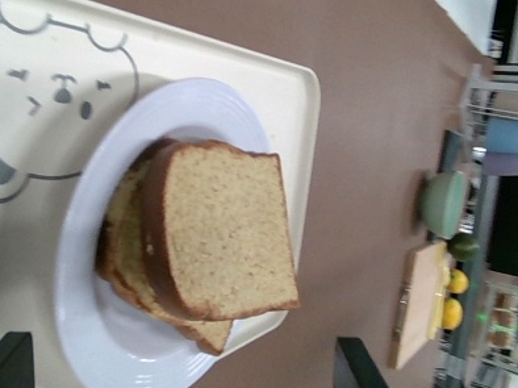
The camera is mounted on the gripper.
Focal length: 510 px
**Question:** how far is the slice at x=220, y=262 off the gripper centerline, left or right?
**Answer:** 1.2 cm to the right

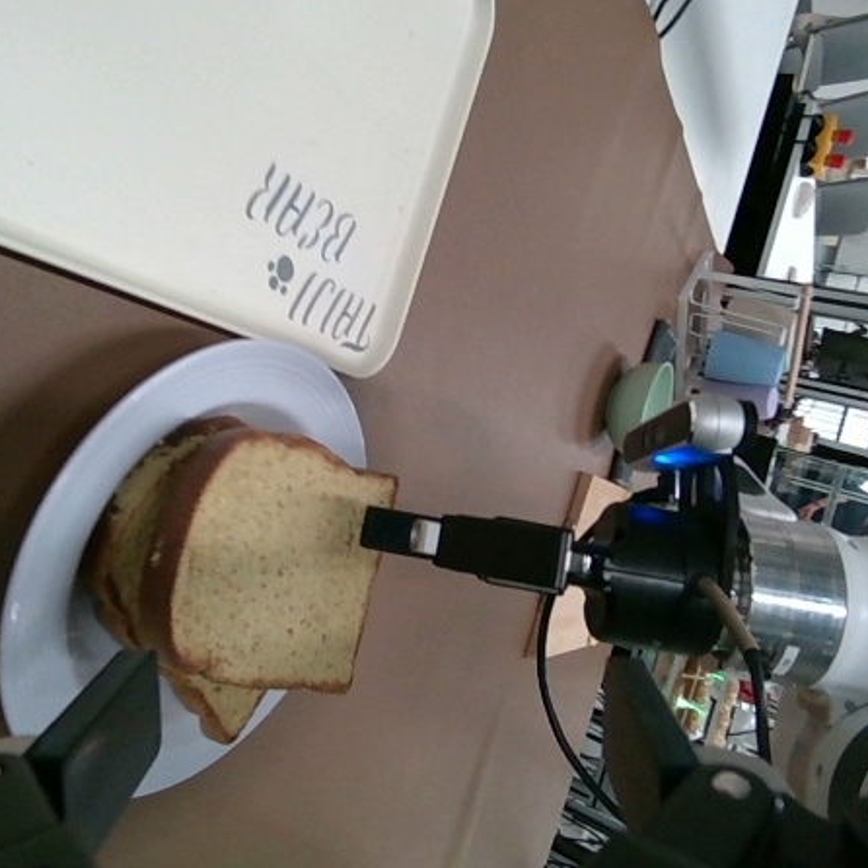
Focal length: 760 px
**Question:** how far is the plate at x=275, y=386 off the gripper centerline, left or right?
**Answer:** 6.4 cm to the left

